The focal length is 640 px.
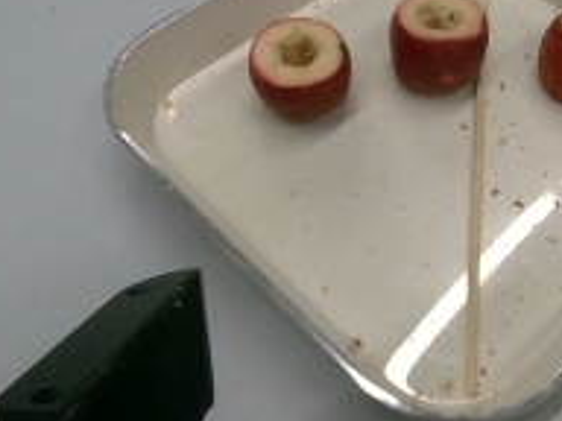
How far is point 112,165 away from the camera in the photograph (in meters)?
0.198

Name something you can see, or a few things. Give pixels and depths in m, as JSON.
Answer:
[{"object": "fruits", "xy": [437, 39], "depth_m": 0.177}, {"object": "skewer", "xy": [475, 191], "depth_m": 0.173}]

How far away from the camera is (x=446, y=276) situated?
161mm

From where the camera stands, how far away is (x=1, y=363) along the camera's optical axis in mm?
168

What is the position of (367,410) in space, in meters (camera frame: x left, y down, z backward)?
(-0.021, 0.048, -0.148)

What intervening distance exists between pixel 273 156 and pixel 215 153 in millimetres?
17

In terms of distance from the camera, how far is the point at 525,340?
0.488 ft

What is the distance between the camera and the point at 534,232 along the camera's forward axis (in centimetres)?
16.5

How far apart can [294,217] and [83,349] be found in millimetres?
104

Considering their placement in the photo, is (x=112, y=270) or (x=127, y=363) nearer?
(x=127, y=363)

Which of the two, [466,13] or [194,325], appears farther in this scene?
[466,13]

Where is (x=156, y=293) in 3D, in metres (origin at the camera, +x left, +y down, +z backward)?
(0.016, 0.011, -0.090)

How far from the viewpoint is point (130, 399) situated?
77 mm

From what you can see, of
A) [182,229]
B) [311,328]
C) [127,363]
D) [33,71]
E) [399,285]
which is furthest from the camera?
[33,71]

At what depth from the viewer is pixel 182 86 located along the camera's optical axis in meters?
0.208

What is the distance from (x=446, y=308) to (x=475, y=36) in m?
0.079

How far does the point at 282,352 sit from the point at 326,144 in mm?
64

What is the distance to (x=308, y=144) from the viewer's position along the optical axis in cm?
19.0
